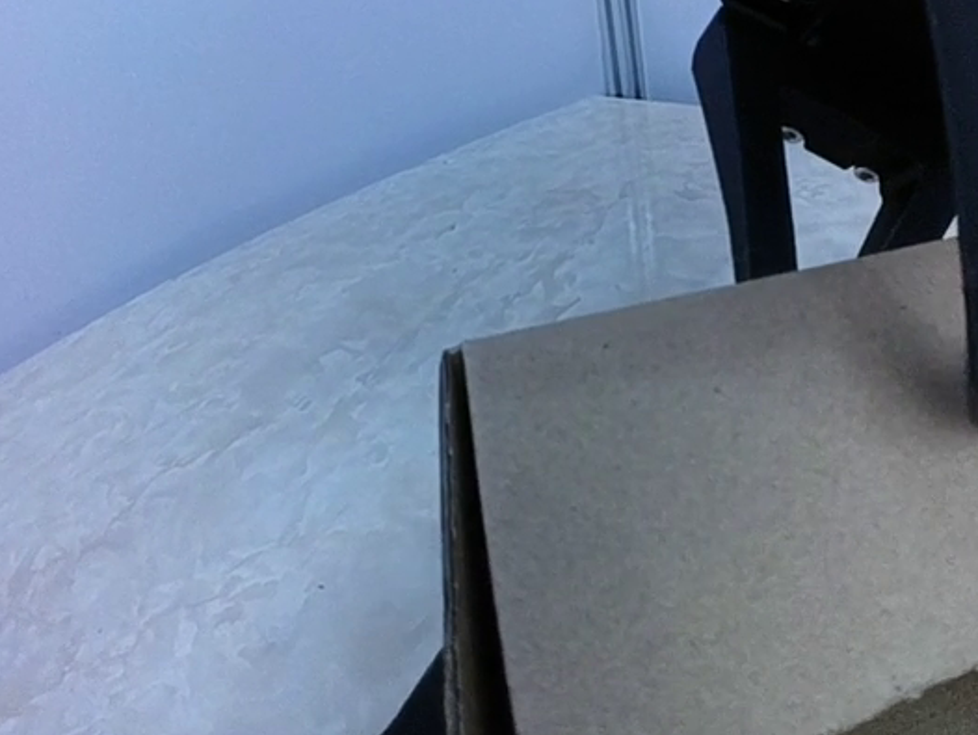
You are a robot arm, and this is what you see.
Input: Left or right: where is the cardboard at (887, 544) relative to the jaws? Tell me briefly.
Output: right
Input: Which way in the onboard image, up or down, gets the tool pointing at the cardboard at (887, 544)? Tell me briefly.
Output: Up.
